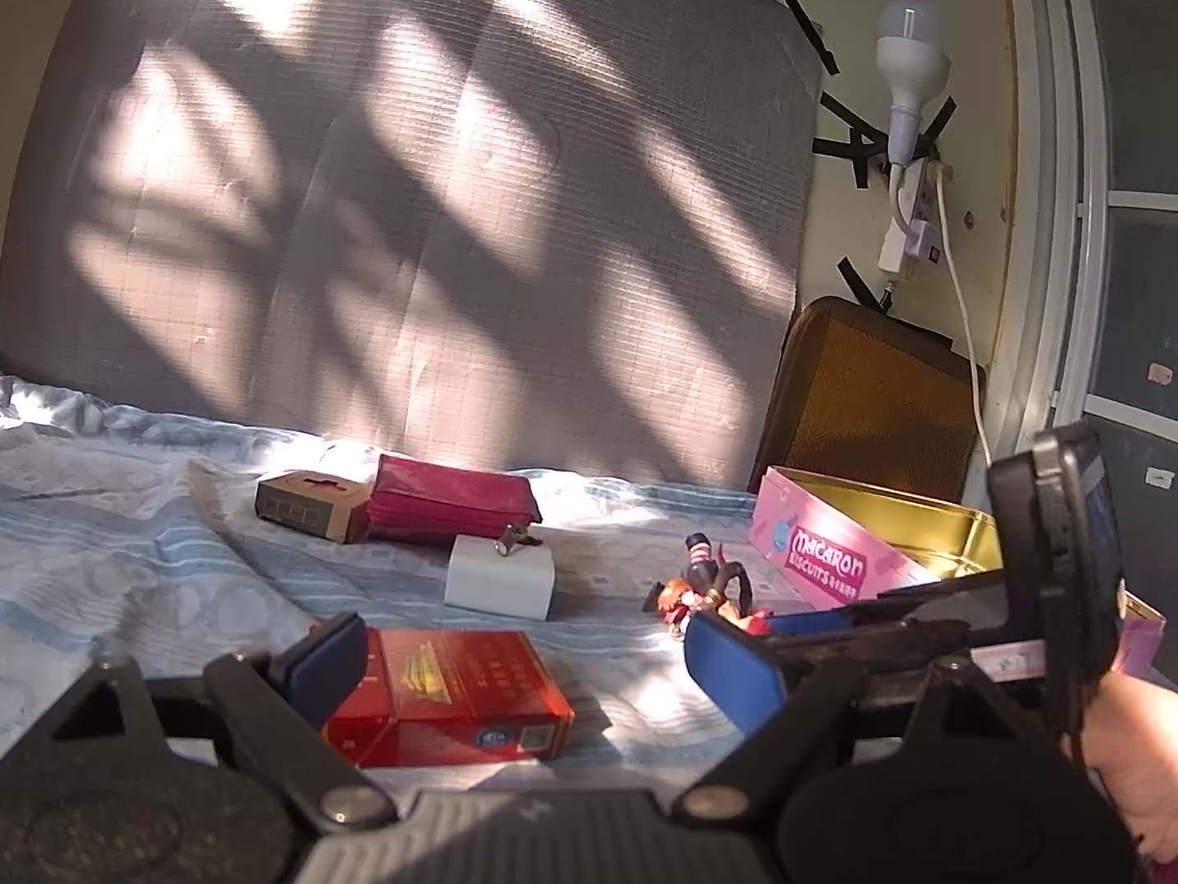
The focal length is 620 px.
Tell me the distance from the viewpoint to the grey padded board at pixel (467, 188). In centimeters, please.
The depth is 47.3 centimeters.
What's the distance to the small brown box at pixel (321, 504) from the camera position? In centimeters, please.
Roughly 34.7 centimeters.
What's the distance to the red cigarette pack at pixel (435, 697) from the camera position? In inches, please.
I'd estimate 7.7 inches.
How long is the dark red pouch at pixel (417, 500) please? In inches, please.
It measures roughly 3.7 inches.
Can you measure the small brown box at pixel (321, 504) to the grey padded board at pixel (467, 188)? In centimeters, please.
I'd say 29.5 centimeters.
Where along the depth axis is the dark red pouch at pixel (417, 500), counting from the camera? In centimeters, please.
I'd estimate 33.0 centimeters.
